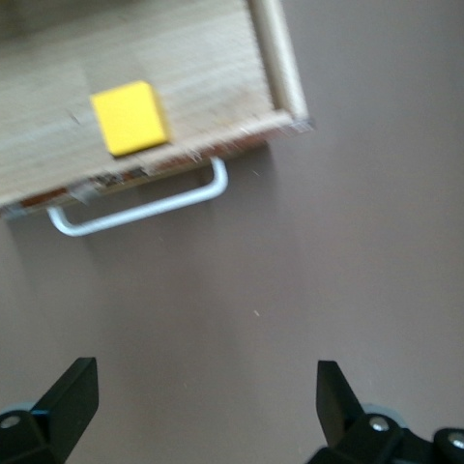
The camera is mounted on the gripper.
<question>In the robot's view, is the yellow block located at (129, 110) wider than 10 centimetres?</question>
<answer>no</answer>
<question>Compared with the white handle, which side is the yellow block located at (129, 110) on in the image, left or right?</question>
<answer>left</answer>
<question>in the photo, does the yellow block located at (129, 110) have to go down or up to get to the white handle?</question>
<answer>down</answer>
